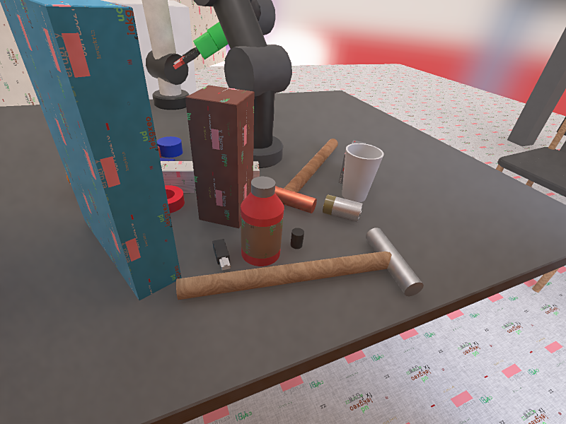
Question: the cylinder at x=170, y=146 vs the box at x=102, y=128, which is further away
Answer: cylinder

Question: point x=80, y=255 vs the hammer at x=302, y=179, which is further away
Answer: hammer at x=302, y=179

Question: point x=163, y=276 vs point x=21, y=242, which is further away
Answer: point x=21, y=242

